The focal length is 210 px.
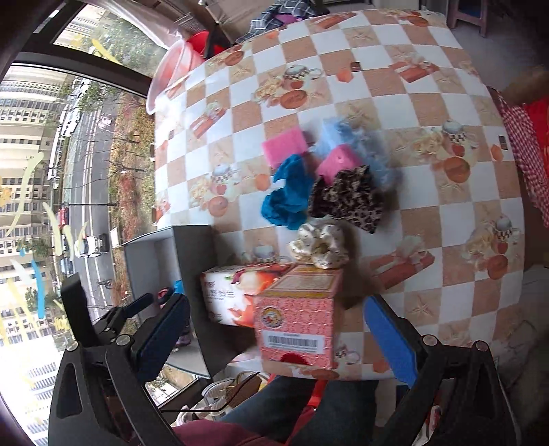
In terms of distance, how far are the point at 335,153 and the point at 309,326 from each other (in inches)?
8.06

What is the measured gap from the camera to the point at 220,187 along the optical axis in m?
0.39

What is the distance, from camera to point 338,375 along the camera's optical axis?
309mm

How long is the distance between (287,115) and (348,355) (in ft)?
1.39

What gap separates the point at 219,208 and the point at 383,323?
0.36 metres

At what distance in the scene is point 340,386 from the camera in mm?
364

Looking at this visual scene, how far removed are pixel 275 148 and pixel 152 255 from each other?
391mm

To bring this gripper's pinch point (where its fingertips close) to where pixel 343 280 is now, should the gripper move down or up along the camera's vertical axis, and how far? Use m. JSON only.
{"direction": "down", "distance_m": 0.034}

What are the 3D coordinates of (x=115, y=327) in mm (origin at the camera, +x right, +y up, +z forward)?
(-205, -118, 191)

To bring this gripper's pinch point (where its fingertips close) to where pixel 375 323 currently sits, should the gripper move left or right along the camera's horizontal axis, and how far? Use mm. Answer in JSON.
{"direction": "right", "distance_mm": 50}

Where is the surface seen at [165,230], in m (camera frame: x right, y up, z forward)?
(-0.191, 0.008, 0.327)

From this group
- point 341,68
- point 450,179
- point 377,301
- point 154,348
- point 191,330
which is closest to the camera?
point 154,348

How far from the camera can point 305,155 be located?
0.31m

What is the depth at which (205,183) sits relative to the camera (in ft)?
1.32

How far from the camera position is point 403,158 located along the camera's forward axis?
26.0cm

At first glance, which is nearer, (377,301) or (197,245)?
(377,301)

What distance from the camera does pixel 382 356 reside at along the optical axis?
27.9 cm

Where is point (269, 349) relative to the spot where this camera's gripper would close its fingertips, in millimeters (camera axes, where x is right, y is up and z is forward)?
(-8, -82, 66)

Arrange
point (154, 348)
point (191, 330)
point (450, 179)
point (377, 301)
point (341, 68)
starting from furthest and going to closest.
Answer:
point (191, 330) → point (341, 68) → point (450, 179) → point (377, 301) → point (154, 348)

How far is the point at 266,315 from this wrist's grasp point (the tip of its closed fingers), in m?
0.08

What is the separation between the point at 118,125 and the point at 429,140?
3.37m

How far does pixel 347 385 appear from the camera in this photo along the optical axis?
360 millimetres

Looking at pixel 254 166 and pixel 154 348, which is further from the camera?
pixel 254 166

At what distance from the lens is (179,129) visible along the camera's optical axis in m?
0.43

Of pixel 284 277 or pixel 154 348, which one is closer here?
pixel 154 348

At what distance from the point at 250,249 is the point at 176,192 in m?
0.23

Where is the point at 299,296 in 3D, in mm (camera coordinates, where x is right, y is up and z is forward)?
(20, -56, 186)
